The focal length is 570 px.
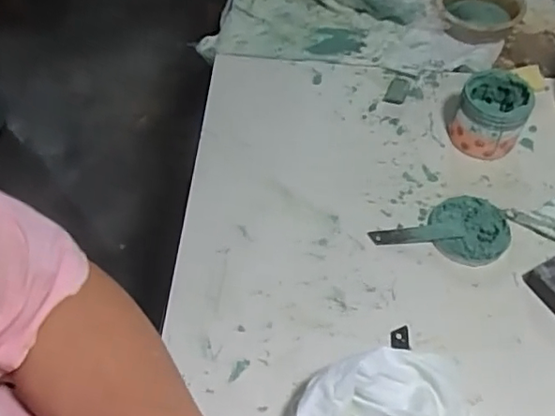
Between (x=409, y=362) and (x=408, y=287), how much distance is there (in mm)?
118

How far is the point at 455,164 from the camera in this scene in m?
0.688

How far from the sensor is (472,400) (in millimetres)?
526

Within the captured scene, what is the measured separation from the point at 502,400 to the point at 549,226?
0.659ft

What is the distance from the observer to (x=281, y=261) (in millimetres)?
606

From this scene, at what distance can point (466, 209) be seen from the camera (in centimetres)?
63.0

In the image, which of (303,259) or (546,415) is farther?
(303,259)

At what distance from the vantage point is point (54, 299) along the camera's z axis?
1.026ft

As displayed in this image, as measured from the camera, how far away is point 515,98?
2.255 ft

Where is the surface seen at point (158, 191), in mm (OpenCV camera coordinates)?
(-341, -47, 1652)

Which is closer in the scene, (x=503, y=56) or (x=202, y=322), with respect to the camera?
(x=202, y=322)

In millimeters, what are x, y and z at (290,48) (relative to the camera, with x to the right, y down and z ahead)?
(18, -229, 821)

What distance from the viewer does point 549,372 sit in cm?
54.1

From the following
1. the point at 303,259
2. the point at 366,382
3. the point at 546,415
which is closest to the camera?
the point at 366,382

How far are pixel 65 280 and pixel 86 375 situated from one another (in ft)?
0.189

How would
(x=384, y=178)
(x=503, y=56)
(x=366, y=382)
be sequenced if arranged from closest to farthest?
(x=366, y=382) < (x=384, y=178) < (x=503, y=56)

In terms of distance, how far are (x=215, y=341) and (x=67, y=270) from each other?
25.4 cm

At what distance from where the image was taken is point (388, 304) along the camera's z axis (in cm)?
57.4

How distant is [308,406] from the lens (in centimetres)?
46.5

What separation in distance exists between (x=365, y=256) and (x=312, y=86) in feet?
0.845

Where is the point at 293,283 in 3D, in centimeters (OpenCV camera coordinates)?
(1.7, 7.8, 59.3)

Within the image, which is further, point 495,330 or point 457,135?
point 457,135

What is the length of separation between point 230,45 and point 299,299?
1.396ft
